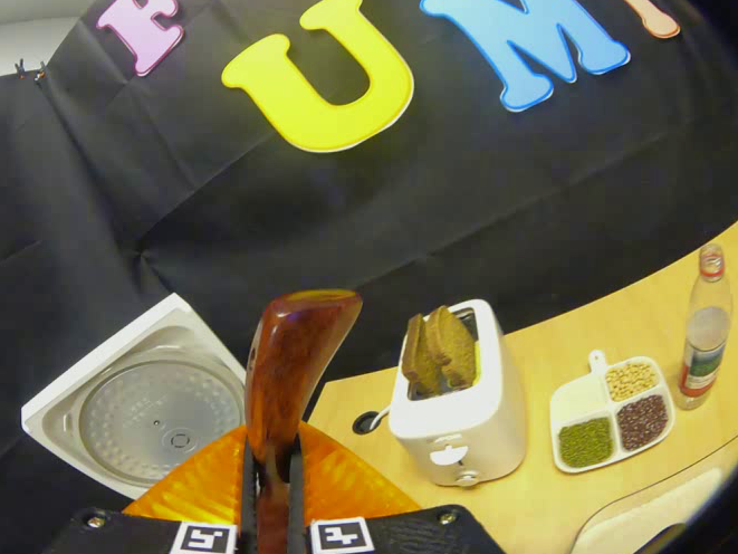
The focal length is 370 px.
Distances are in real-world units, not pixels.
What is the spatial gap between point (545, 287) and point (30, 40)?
2095mm

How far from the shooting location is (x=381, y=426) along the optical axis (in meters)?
0.568

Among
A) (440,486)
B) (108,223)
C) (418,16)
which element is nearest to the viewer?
(440,486)

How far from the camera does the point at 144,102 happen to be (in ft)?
1.980

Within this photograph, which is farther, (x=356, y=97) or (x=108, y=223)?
(x=108, y=223)

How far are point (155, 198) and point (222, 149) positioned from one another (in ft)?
0.712

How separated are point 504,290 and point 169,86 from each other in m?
0.861

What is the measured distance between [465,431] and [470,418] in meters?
0.016

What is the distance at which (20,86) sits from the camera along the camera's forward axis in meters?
0.564

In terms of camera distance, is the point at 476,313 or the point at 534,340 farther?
the point at 534,340

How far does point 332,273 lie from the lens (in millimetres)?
748

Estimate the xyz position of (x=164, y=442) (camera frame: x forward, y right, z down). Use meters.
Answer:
(0.291, -0.197, 0.200)

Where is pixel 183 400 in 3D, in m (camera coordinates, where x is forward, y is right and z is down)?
(0.302, -0.175, 0.142)

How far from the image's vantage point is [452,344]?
37.7 cm

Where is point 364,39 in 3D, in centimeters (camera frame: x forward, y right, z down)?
(51.5, 2.8, -47.4)

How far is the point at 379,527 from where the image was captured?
67 mm

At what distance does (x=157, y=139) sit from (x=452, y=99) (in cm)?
61.9

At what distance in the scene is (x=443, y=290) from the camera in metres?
0.734

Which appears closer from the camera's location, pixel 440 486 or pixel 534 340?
pixel 440 486

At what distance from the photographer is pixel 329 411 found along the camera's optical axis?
67.2 cm

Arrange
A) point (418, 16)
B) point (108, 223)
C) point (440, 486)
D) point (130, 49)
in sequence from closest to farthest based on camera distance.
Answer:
point (440, 486) → point (418, 16) → point (130, 49) → point (108, 223)

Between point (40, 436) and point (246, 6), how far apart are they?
0.858 metres

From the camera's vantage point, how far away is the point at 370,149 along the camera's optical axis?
0.626 metres
